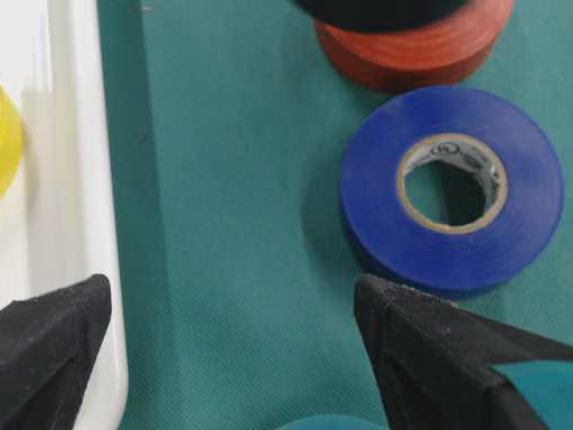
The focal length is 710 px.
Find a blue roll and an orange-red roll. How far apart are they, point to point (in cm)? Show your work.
Blue roll: pixel (459, 125), depth ~ 25.2 cm
Orange-red roll: pixel (439, 53), depth ~ 26.1 cm
Offset in the image plane ~ 2.9 cm
Depth offset = 26.1 - 25.2 = 0.9 cm
Straight-line distance = sqrt(offset in the image plane**2 + depth offset**2) = sqrt(2.9**2 + 0.9**2) = 3.0 cm
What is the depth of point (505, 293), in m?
0.25
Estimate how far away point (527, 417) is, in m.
0.09
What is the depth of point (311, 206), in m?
0.27
